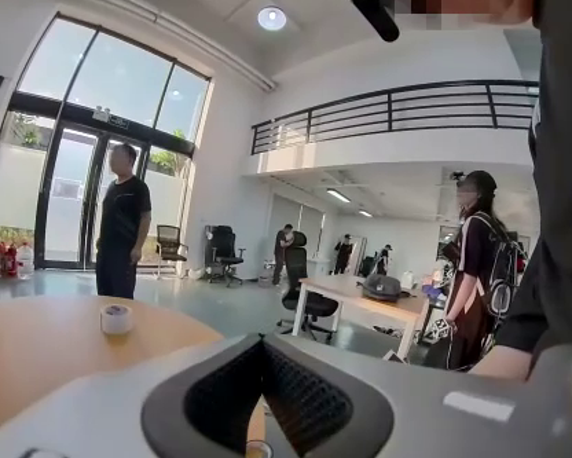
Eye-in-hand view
How far is pixel [299, 77] away from pixel [168, 69]?
1) 1.6 meters 2) 2.9 meters
Answer:
2
Does pixel [180, 344] lie farther from the camera than pixel [168, 69]?
1) No 2) Yes
Answer:
1
Which of pixel [340, 63] and pixel [299, 77] is the camera farther from?
1) pixel [299, 77] 2) pixel [340, 63]
Answer:
1
